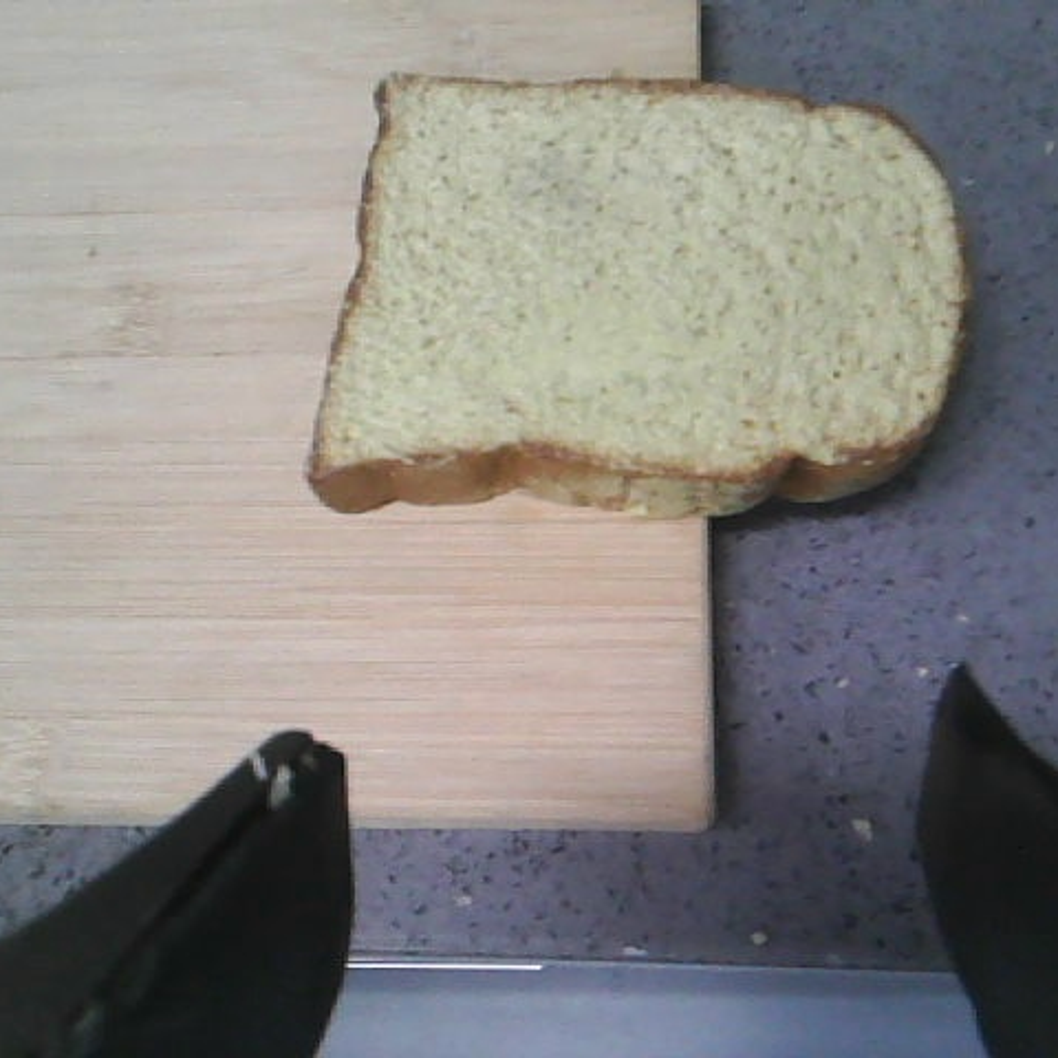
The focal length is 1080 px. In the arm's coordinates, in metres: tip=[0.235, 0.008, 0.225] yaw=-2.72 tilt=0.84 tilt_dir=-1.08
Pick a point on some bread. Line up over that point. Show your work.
Bread: pixel (646, 298)
Spot straight below the gripper: (680, 923)
Gap right in the image ≈ 0.000 m
Gap up in the image ≈ 0.127 m
Image right, in the arm's axes = (cos(yaw), sin(yaw)) = (cos(-2.72), sin(-2.72)) = (-0.912, -0.409)
Image up, in the arm's axes = (-sin(yaw), cos(yaw)) = (0.409, -0.912)
Move = gap right × image right + gap up × image up = 0.000 × (-0.912, -0.409) + 0.127 × (0.409, -0.912) = (0.052, -0.116) m
Target = tip + move = (0.235, 0.008) + (0.052, -0.116) = (0.287, -0.108) m
Length of the move = √(0.052² + (-0.116)²) = 0.127 m
Lined up to begin with (within 0.02 m)? 0.127 ≥ 0.02, so no
